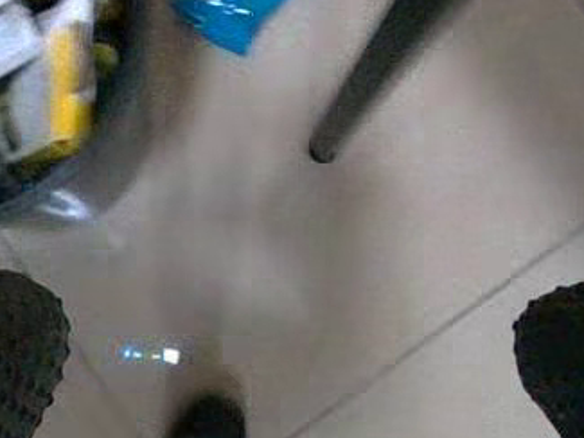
Q: Is the point at [522, 236] nearer than 100 centimetres to the camera or not? Reply YES or NO.
A: YES
Q: What distance separates the point at [263, 99] from the point at [469, 155]?
A: Estimated: 19.5 centimetres.
Q: The point at [263, 18]: less than 40 centimetres from camera? Reply YES or NO.
A: NO
